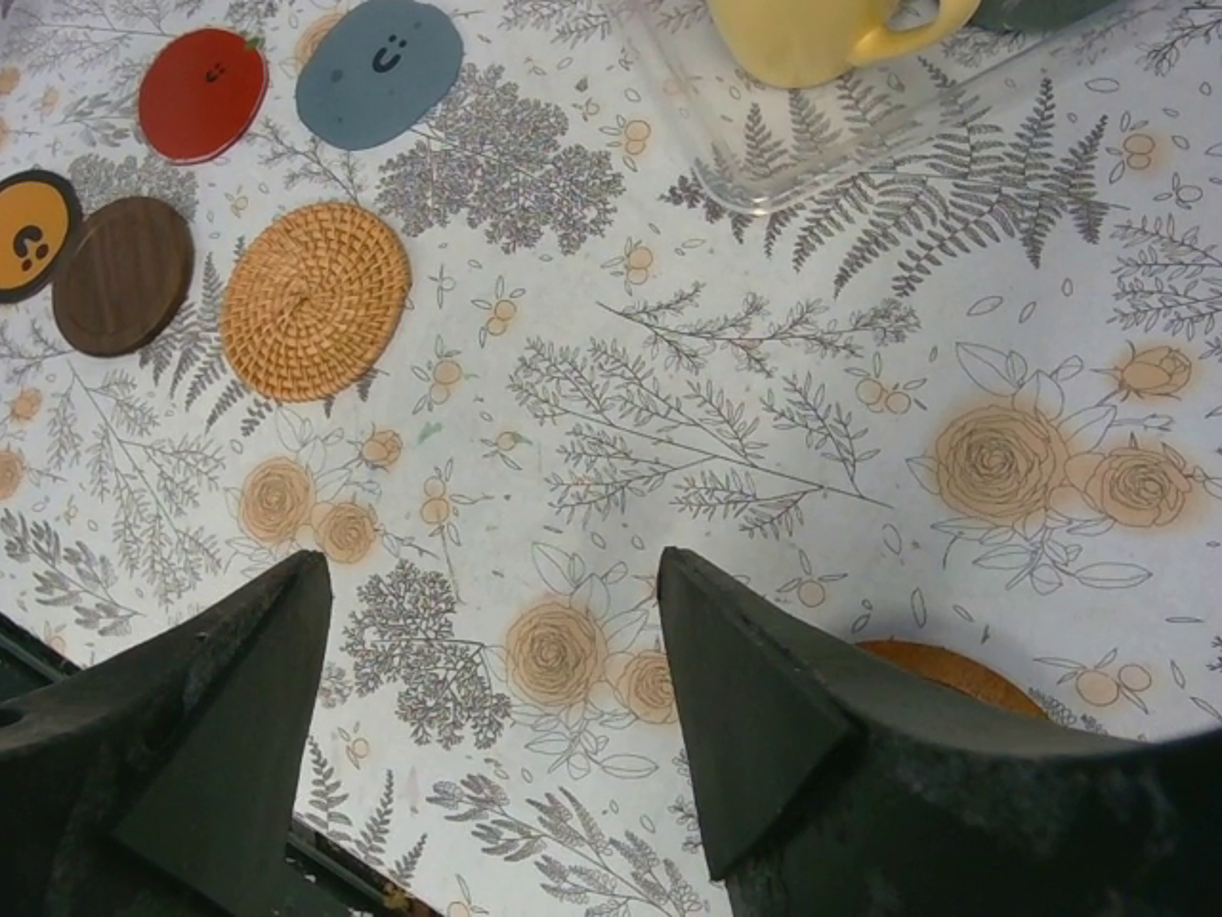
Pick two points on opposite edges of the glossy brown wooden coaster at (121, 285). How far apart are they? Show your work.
Actual size ≈ 8.8 cm
Edges: (82, 350), (166, 204)
Apparent size = √((166 − 82)² + (350 − 204)²) = 168 px
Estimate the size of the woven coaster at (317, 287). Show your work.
Actual size ≈ 9.7 cm
Edges: (267, 393), (359, 209)
Apparent size = √((359 − 267)² + (393 − 209)²) = 206 px
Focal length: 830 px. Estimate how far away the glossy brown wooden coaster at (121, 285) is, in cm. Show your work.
Distance from the camera = focal length × actual size ÷ apparent size = 830 × 8.8 ÷ 168 = 43.5 cm
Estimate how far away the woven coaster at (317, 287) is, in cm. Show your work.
Distance from the camera = focal length × actual size ÷ apparent size = 830 × 9.7 ÷ 206 = 39.1 cm
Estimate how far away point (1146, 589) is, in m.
0.26
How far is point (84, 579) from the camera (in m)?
0.41
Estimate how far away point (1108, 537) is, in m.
0.27
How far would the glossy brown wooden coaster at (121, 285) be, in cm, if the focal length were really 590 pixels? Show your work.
Distance from the camera = focal length × actual size ÷ apparent size = 590 × 8.8 ÷ 168 = 30.9 cm
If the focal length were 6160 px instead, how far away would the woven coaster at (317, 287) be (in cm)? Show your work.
Distance from the camera = focal length × actual size ÷ apparent size = 6160 × 9.7 ÷ 206 = 290.1 cm
